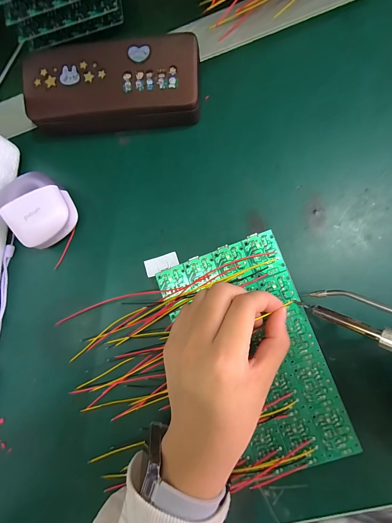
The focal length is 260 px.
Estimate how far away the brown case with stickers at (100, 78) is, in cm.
22.3
